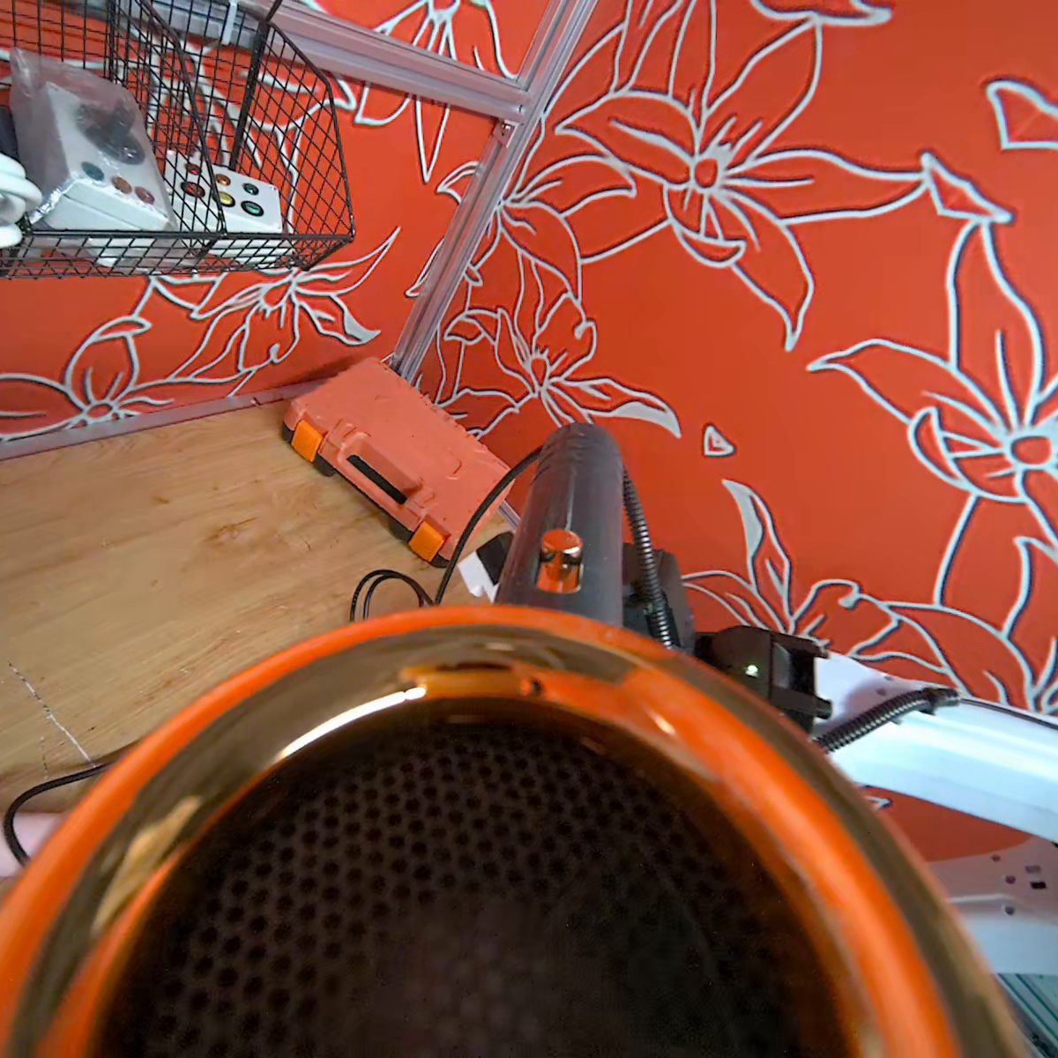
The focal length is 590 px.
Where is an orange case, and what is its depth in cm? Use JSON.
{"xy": [362, 424], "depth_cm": 74.6}
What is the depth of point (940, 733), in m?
0.36
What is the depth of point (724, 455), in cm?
72.9
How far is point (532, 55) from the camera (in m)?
0.70
